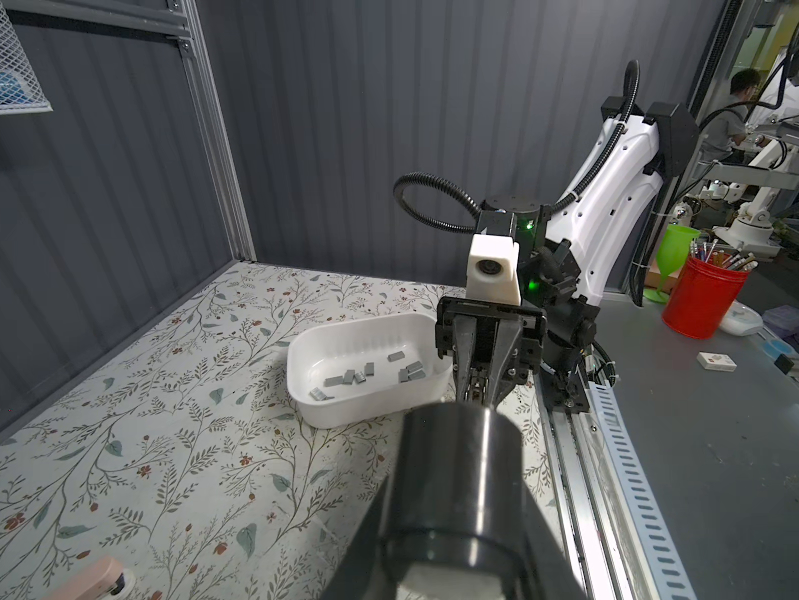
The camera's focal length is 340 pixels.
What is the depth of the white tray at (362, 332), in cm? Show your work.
Real span ~ 16.8 cm
Edges: (354, 319), (380, 416)
Apparent span = sqrt((380 - 354)**2 + (416 - 319)**2) = 100 px
Depth = focal length * real span / apparent span = 340 * 16.8 / 100 = 57.1 cm
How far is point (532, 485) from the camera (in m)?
0.437
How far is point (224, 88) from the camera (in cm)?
71.8
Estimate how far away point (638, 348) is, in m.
0.689
